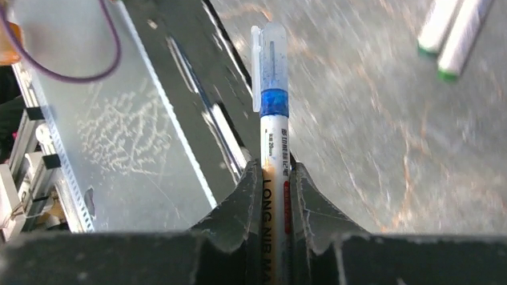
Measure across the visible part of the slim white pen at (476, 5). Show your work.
Physical size ≈ 1.5 cm
Edge pixels: (463, 0), (487, 10)
Size in the image = sqrt((487 - 463)^2 + (10 - 0)^2) = 26 px
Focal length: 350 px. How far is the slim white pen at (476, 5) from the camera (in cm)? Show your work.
Depth = focal length * physical size / size in the image = 350 * 1.5 / 26 = 20.2 cm
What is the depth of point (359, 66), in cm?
25.0
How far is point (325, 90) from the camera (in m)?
0.27
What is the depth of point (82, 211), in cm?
61.6
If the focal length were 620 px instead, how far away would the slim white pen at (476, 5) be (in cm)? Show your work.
Depth = focal length * physical size / size in the image = 620 * 1.5 / 26 = 35.8 cm
